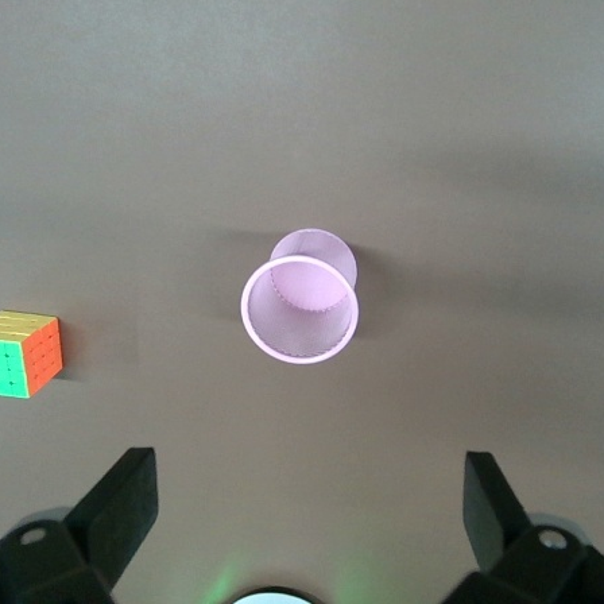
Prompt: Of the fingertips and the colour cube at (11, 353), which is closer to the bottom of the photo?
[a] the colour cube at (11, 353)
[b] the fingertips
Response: [b] the fingertips

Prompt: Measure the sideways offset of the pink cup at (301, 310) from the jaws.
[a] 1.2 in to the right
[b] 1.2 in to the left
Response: [b] 1.2 in to the left

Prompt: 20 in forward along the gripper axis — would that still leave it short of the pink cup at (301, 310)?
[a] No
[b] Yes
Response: [a] No

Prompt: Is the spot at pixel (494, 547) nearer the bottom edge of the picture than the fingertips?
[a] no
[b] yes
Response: [b] yes

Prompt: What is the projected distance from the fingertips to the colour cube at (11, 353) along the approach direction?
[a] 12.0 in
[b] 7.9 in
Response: [a] 12.0 in

